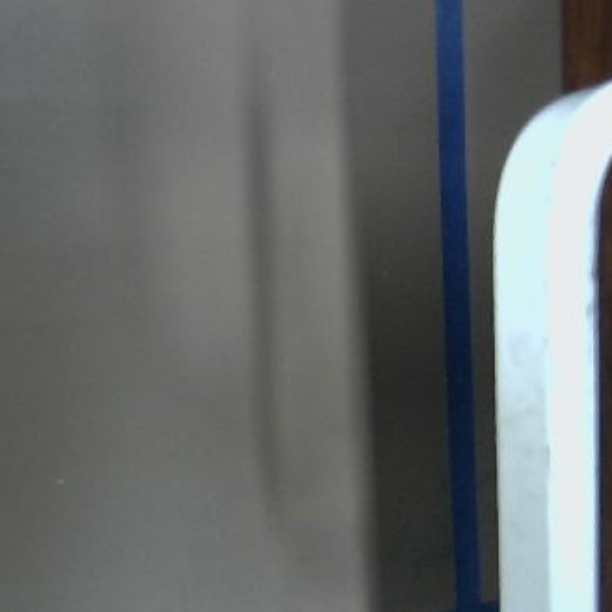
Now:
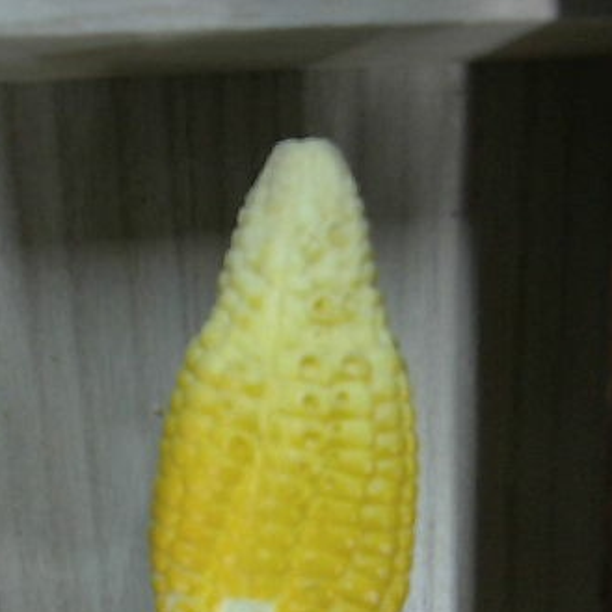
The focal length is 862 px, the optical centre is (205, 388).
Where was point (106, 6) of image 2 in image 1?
out of view
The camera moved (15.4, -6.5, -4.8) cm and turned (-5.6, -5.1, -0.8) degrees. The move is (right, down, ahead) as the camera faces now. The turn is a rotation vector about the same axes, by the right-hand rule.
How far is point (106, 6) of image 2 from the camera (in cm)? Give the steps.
Same point in image 1: out of view, so can't triangulate
Depth by eye ≈ 13.3 cm
